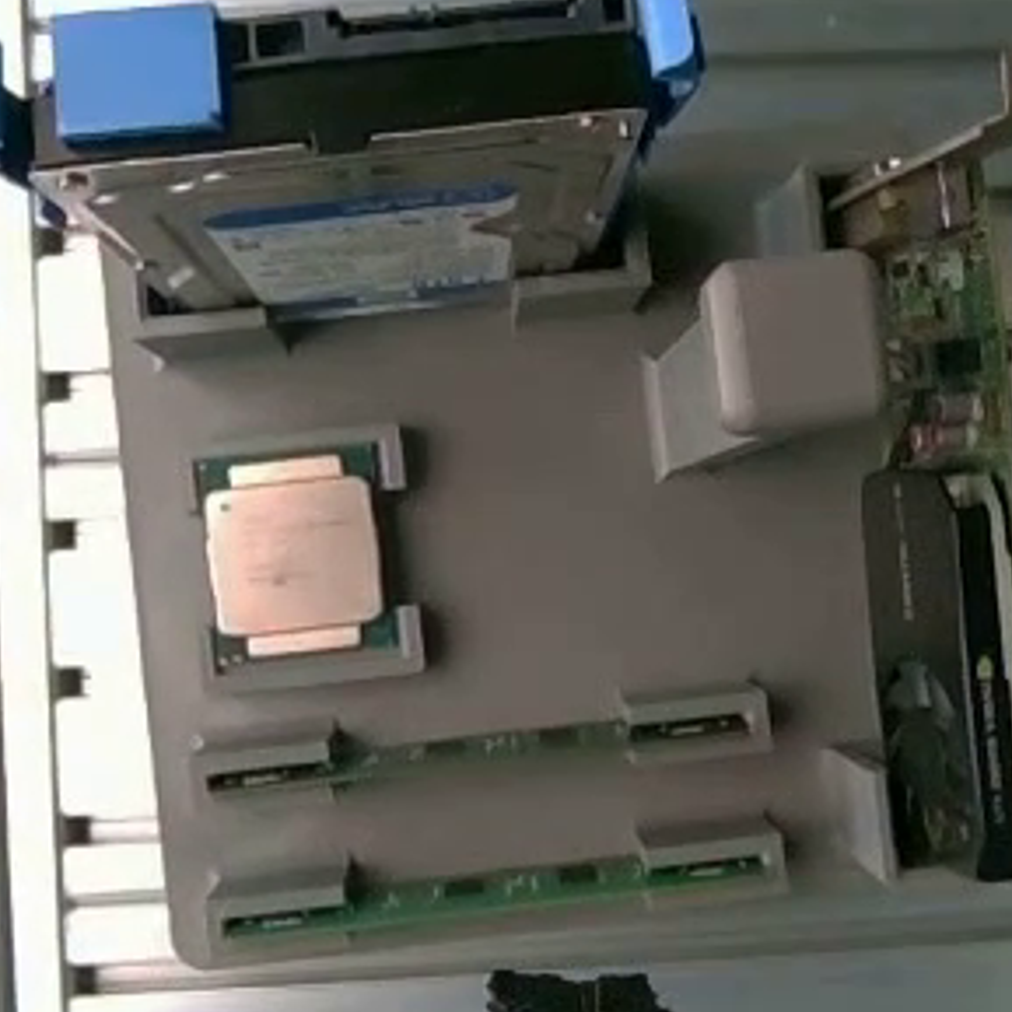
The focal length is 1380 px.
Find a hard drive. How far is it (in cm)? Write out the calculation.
Position in the image: (306, 166)
Opposite edges: (24, 179), (659, 127)
Size in pixels = sqrt((659 - 24)**2 + (179 - 127)**2) = 637 px
True size ~ 10.5 cm
Depth = focal length * true size / size in pixels = 1380 * 10.5 / 637 = 22.7 cm
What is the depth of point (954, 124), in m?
0.39
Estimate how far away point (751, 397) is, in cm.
23.2
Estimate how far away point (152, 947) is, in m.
0.37
